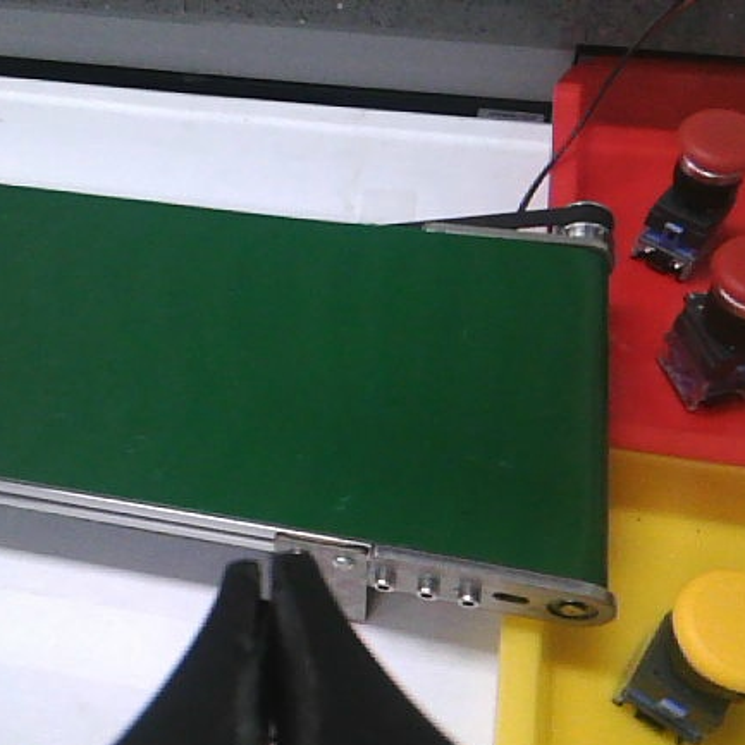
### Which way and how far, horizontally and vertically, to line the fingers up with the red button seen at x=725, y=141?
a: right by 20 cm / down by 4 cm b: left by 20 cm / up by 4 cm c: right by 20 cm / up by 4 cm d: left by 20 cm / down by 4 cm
c: right by 20 cm / up by 4 cm

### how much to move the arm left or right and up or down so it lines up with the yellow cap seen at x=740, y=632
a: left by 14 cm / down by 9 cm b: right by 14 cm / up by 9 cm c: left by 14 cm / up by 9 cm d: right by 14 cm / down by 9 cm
d: right by 14 cm / down by 9 cm

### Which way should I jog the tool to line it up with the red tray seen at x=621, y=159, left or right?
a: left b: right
b: right

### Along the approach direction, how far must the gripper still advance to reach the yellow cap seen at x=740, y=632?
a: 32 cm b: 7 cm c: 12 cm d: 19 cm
c: 12 cm

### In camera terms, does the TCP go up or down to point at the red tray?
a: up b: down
a: up

